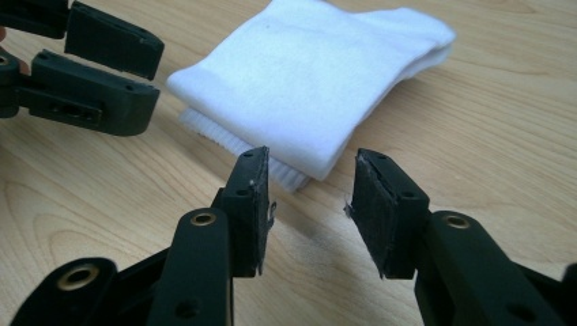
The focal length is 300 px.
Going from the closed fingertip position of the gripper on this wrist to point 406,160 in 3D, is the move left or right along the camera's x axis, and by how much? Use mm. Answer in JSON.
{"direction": "right", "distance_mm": 49}

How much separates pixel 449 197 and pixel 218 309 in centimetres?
12.1

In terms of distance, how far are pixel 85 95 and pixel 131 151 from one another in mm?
52

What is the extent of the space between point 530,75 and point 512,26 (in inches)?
1.86

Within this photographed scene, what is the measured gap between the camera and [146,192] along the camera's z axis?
14.3cm

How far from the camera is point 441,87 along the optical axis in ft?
0.555

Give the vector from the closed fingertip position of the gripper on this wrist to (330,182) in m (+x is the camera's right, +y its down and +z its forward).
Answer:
(0.011, 0.003, 0.028)

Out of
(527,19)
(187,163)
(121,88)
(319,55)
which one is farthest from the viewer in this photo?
(527,19)

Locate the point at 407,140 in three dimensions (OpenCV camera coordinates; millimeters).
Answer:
(61, -11, 151)

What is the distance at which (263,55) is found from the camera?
0.442 feet

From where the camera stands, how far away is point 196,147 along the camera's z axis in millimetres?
155

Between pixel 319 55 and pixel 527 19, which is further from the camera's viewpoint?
pixel 527 19

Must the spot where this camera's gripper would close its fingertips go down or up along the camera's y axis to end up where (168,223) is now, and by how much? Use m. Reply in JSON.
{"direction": "down", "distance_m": 0.021}

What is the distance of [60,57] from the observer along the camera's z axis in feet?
0.347

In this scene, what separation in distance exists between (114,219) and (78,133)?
0.211ft

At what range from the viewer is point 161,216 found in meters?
0.136

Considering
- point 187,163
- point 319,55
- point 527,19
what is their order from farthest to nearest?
point 527,19 → point 187,163 → point 319,55

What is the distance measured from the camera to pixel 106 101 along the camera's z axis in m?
0.111

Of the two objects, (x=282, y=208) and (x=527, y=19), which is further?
(x=527, y=19)

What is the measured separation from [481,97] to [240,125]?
135mm

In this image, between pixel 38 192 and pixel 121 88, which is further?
pixel 38 192

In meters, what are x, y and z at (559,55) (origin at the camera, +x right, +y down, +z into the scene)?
(0.164, -0.065, 0.178)

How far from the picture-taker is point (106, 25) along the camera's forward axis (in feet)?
0.436

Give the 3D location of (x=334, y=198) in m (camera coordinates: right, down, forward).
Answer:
(0.021, 0.017, 0.136)

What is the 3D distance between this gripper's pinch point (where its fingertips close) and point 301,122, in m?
0.022

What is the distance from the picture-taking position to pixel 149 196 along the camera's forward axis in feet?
0.465
